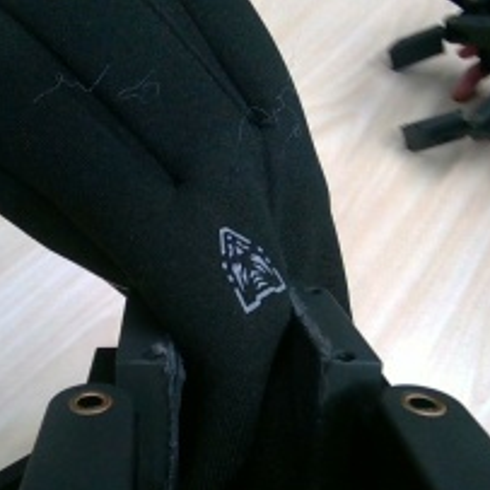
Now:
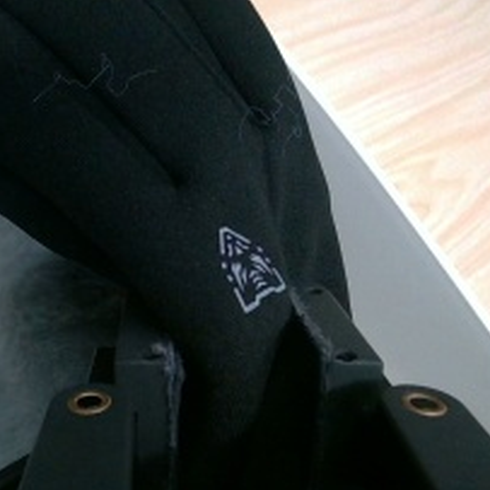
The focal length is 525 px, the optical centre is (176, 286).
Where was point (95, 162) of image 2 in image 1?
moved
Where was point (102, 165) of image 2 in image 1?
moved
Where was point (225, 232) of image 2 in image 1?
moved
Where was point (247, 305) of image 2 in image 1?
moved
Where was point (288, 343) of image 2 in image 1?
on the gripper
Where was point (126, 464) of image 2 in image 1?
on the gripper
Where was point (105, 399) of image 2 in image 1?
on the gripper
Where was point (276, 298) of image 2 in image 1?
on the gripper
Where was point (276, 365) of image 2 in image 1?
on the gripper
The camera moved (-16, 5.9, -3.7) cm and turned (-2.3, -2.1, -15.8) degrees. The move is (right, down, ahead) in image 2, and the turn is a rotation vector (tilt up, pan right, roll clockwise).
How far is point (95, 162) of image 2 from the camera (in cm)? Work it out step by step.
Same point in image 1: it moved, so can't triangulate
Depth by eye ~ 8.7 cm
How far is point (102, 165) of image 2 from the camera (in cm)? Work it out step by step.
Same point in image 1: it moved, so can't triangulate
Depth by eye ~ 8.7 cm
